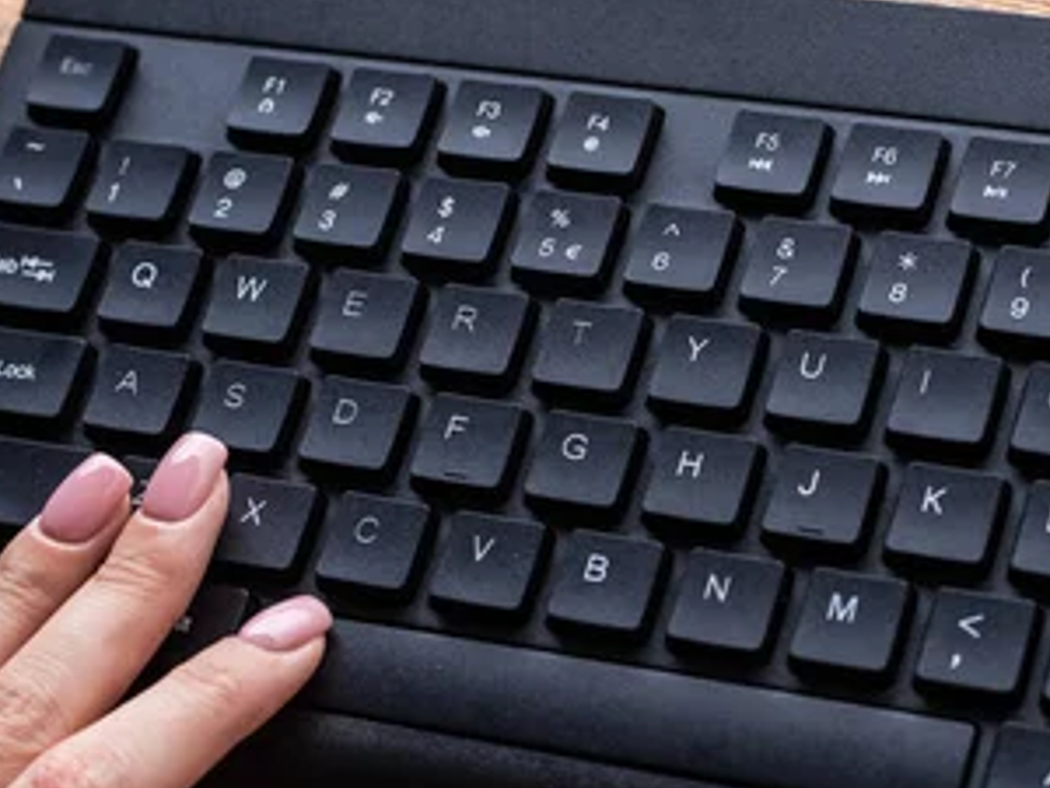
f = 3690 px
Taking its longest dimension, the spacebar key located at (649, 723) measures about ninety-seven millimetres.
